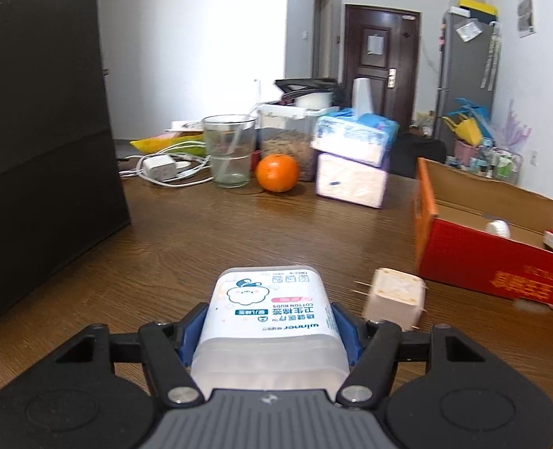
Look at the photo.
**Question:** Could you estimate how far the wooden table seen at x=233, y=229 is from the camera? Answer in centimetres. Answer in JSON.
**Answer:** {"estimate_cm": 36}

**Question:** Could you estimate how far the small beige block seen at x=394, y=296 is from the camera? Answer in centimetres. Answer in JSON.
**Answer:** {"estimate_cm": 21}

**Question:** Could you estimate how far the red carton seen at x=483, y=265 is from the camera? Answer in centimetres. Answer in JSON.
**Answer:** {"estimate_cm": 24}

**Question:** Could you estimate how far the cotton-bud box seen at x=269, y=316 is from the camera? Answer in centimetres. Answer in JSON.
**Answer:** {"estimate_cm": 11}

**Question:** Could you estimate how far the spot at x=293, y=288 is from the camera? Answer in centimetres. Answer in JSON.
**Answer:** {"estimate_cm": 13}

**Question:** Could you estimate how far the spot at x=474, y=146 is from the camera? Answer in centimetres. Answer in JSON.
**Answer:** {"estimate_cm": 197}

